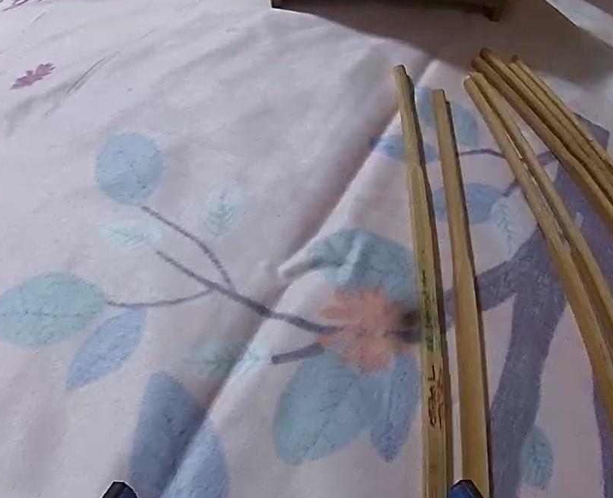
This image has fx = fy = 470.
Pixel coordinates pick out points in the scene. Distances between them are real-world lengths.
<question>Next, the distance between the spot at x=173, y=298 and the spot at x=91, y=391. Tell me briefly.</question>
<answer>roughly 3.8 cm</answer>
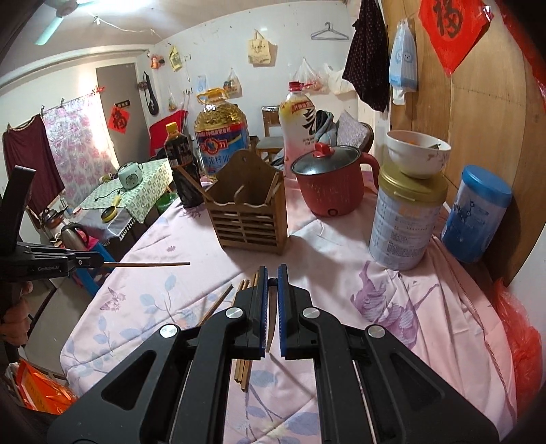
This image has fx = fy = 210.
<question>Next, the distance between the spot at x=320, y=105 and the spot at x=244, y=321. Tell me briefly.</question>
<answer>roughly 259.0 cm</answer>
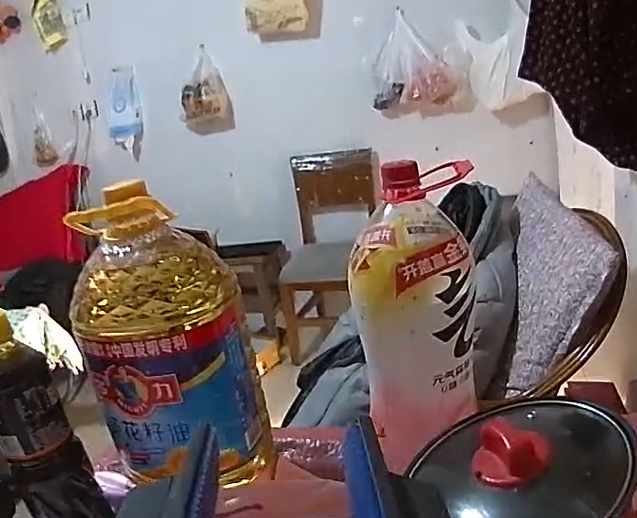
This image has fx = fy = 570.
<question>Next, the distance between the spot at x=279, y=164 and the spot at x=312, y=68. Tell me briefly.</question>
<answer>roughly 46.3 cm</answer>
